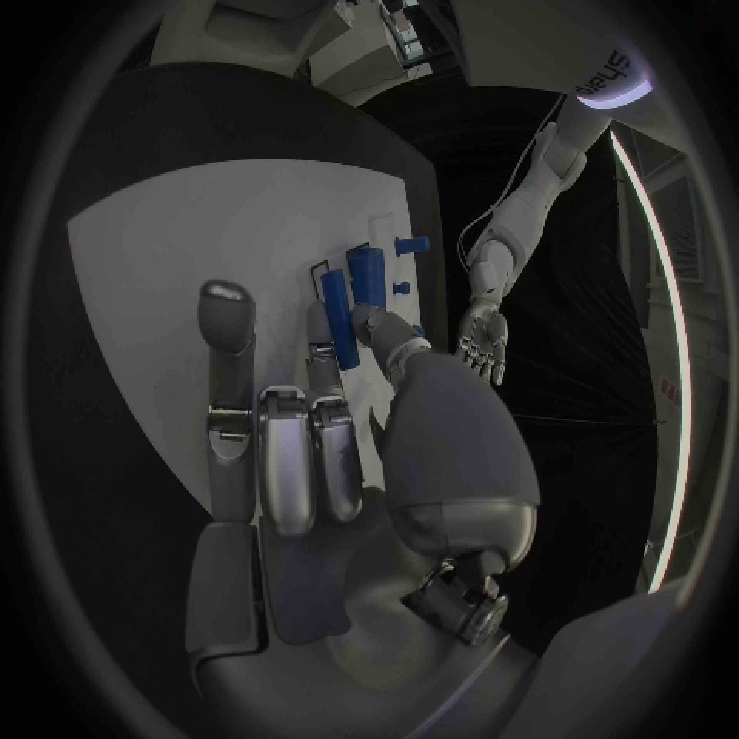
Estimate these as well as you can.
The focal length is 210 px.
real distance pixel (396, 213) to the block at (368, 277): 6.6 inches
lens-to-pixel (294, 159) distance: 4.5 inches
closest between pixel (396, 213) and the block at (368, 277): the block at (368, 277)
